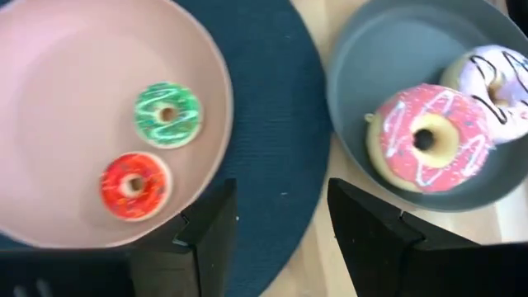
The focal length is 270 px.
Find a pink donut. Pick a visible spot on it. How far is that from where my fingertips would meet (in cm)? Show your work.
Where the fingertips would meet: at (288, 193), depth ~ 10.9 cm
Pink donut: at (425, 140), depth ~ 20.7 cm
Ahead = object depth - fingertip depth = 20.7 - 10.9 = 9.8 cm
Right of the fingertips ~ 11.6 cm
Down from the fingertips ~ -2.4 cm
Distance = sqrt(ahead**2 + right**2 + down**2) = sqrt(9.8**2 + 11.6**2 + (-2.4)**2) = 15.4 cm
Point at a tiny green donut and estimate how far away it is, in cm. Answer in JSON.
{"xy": [167, 114], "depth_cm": 20.1}
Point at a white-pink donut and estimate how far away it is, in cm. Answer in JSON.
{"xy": [495, 78], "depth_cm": 21.9}
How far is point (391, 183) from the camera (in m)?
0.210
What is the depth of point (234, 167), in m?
0.216
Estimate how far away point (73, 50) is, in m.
0.211
